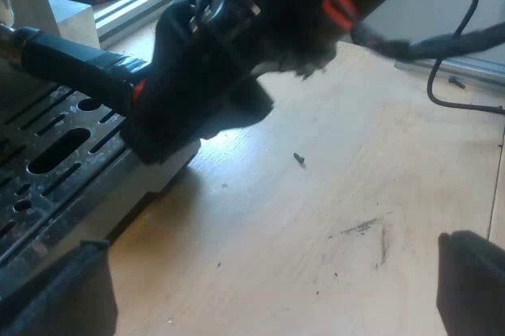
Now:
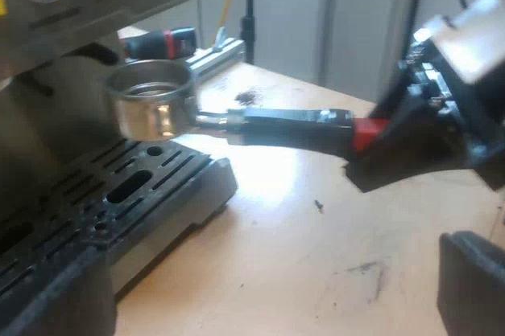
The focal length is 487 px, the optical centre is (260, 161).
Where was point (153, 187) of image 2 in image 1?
[92, 150]
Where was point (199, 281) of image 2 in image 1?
[164, 264]
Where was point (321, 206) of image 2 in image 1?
[302, 159]
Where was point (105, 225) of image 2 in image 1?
[30, 203]
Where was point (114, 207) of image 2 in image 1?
[41, 179]
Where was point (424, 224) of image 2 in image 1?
[423, 171]
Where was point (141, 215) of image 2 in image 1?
[79, 187]
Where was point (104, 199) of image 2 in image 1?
[25, 169]
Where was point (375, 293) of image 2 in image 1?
[381, 257]
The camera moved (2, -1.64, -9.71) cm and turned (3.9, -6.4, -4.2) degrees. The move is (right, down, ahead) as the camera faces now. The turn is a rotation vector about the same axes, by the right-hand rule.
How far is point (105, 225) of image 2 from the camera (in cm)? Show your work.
Same point in image 1: (30, 203)
Lens distortion: small
Corrected for the turn = (30, 203) rotated by (-3.9, 6.4, 4.2) degrees = (89, 220)
Shift in x = 89 - 105 = -16 px
Pixels from centre = 89 - 260 = -171 px
Depth = (focal length * move right - pixels from centre * move ahead) / shift = (487 * 2 - (-171) * (-9.71)) / (-16) = (974 - 1660.41) / (-16) = -686.41 / (-16) = 42.9 cm
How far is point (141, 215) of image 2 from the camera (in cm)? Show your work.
Same point in image 1: (79, 187)
Lens distortion: small
Corrected for the turn = (79, 187) rotated by (-3.9, 6.4, 4.2) degrees = (135, 208)
Shift in y = 208 - 215 = -7 px, too small to triangulate
Depth by eye ~ 44.0 cm
